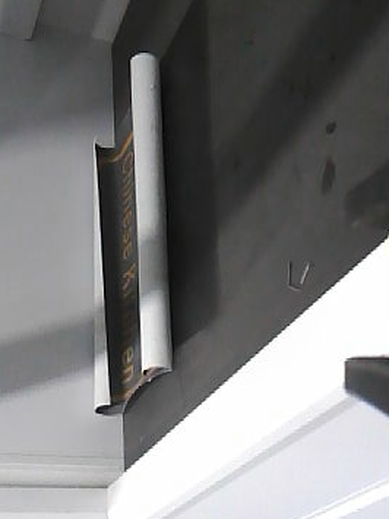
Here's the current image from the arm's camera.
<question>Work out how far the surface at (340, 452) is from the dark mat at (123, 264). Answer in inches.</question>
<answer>17.6 inches.</answer>
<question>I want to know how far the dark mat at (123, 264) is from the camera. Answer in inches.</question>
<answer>38.4 inches.</answer>
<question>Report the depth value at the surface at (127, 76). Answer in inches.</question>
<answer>43.4 inches.</answer>
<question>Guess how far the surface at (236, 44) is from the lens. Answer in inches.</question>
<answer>28.7 inches.</answer>
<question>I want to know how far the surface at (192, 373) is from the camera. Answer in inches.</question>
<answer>28.0 inches.</answer>
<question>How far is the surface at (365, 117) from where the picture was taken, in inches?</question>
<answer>19.5 inches.</answer>
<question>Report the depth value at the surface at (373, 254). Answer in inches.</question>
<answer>16.9 inches.</answer>
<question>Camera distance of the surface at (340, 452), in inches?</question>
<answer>24.5 inches.</answer>
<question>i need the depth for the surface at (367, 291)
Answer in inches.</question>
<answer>16.8 inches.</answer>
